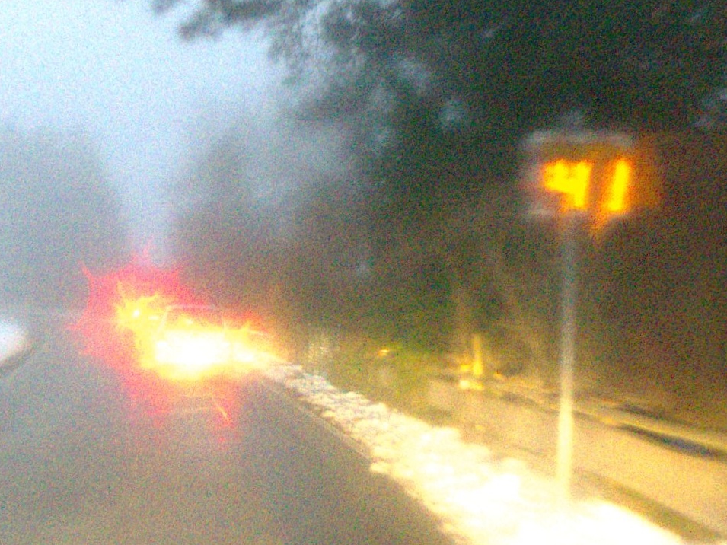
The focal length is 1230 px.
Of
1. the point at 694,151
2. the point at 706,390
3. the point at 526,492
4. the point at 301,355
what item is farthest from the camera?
the point at 301,355

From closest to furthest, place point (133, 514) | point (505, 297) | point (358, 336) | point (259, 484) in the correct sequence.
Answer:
point (133, 514) < point (259, 484) < point (505, 297) < point (358, 336)

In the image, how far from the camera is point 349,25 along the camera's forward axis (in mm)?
18159

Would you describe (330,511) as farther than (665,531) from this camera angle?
Yes

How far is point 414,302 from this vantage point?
1575 cm

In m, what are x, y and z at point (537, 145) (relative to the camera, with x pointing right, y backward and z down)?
(1.17, -8.45, -0.82)

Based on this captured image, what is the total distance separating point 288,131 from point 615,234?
11797 millimetres

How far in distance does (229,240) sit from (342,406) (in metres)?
23.1

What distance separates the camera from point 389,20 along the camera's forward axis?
15.9 metres

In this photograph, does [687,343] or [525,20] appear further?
[525,20]

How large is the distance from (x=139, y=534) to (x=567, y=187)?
3662mm

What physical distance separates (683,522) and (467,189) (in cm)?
480

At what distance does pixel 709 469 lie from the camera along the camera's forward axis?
763 centimetres

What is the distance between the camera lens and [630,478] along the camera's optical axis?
8.97m

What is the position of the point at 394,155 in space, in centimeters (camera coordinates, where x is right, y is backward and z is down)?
(32, -1290, -116)

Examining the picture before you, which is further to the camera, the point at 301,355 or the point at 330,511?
the point at 301,355

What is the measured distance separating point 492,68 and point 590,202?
291 centimetres

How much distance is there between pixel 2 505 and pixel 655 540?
4678 millimetres

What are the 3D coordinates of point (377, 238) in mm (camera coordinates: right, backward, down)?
(176, -16735, -440)

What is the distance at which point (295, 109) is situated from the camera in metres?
17.8

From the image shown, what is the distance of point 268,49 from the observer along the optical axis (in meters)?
17.1

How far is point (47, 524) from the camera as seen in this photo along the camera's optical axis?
835 cm

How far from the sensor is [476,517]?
888 cm
